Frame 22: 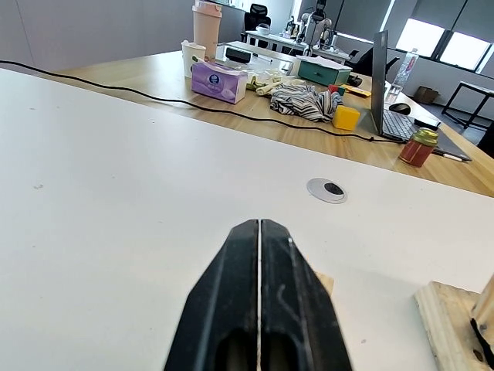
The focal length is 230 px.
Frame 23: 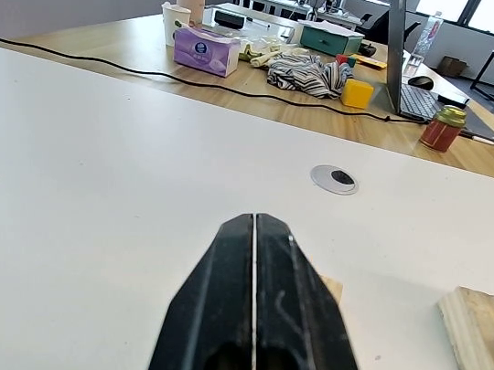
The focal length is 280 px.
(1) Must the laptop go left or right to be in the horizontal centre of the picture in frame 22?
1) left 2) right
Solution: 1
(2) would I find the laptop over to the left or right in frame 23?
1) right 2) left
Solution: 1
